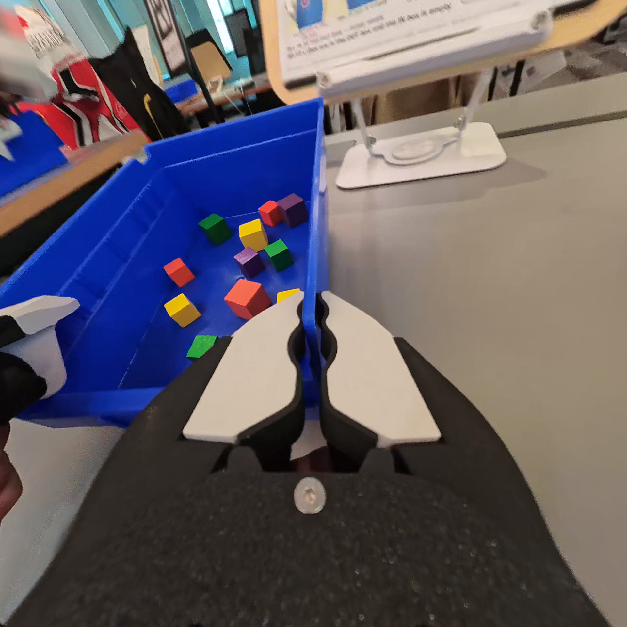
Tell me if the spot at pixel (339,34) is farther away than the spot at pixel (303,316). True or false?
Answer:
true
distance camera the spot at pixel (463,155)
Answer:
around 37.0 cm
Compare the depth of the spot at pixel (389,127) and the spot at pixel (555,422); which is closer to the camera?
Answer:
the spot at pixel (555,422)
